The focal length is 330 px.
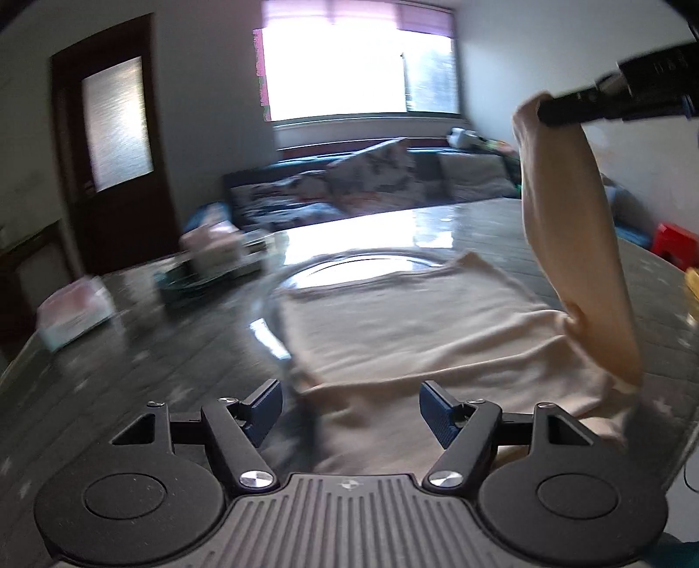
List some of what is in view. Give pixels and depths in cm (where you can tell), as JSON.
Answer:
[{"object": "round glass inset", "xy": [354, 267]}, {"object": "pale garment", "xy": [420, 332], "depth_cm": 31.5}, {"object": "dark wooden door", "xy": [116, 140], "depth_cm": 172.9}, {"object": "bright window", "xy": [350, 74]}, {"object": "blue sofa", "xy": [430, 169], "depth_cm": 222.2}, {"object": "pink-and-white packet", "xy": [74, 315], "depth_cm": 34.0}]

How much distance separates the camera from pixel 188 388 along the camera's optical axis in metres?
0.26

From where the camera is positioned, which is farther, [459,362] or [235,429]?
[459,362]

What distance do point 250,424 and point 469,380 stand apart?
18.7 centimetres

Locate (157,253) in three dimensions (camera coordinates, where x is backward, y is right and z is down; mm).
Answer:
(-2102, -1455, -406)

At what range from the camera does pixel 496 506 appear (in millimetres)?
48

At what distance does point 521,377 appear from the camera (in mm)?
231

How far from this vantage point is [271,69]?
222.4cm

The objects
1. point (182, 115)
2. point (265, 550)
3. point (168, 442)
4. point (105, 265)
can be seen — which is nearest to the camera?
point (265, 550)

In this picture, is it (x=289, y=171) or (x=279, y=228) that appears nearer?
(x=279, y=228)

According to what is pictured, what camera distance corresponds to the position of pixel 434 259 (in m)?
0.47

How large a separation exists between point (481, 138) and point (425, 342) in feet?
9.12

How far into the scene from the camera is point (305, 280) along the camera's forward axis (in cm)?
44.5

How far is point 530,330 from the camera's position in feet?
0.93

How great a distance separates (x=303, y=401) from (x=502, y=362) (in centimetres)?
16.5

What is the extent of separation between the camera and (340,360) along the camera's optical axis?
28.6cm

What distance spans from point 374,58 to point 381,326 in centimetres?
319.8

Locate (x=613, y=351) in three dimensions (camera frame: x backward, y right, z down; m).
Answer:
(-0.205, 0.220, 0.037)
